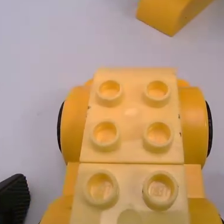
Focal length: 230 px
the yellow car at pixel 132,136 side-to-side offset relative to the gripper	0.2 centimeters to the left
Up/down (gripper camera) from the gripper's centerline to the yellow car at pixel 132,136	Up
